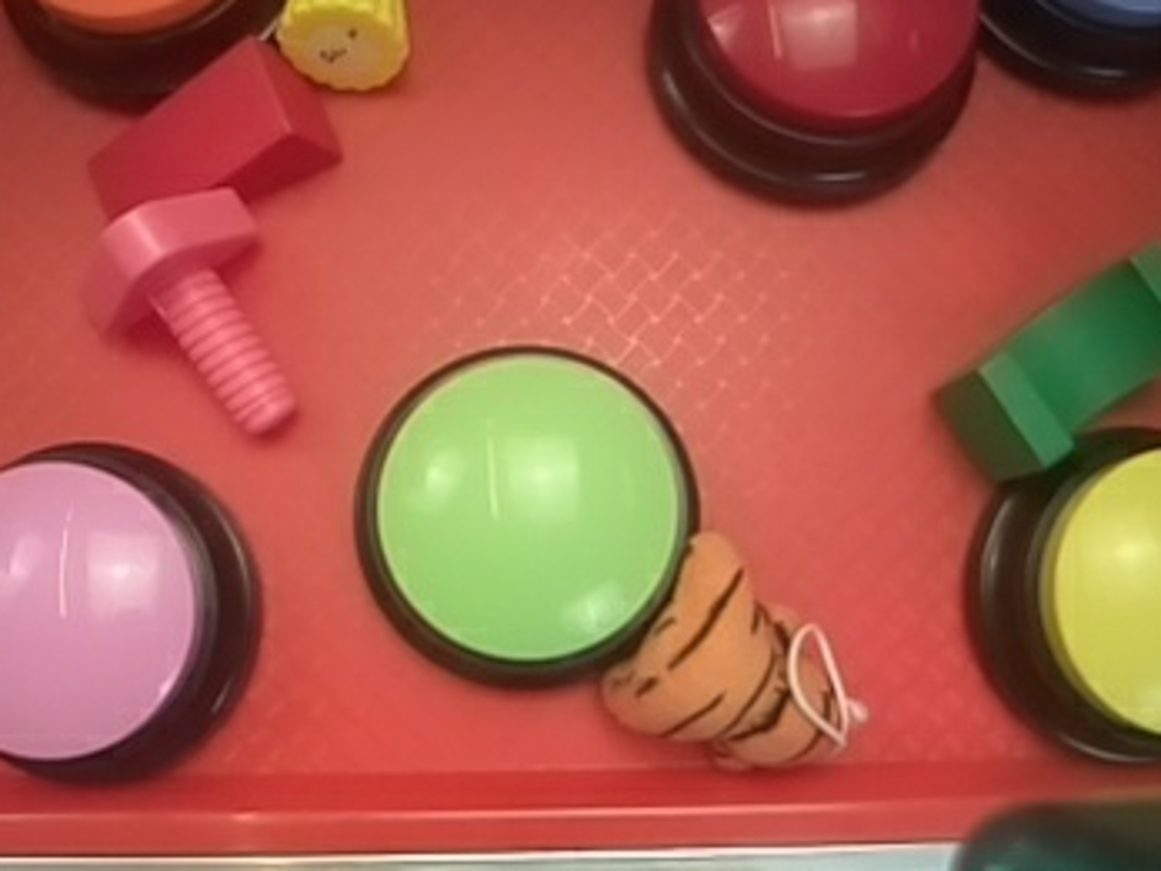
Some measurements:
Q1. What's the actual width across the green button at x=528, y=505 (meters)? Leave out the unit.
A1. 0.08

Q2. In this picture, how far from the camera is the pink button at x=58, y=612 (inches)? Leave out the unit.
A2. 10

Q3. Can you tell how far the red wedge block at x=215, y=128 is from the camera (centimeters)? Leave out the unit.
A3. 28

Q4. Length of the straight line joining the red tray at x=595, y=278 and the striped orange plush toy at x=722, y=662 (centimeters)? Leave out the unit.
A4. 11

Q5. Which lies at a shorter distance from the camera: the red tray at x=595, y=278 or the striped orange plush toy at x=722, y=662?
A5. striped orange plush toy

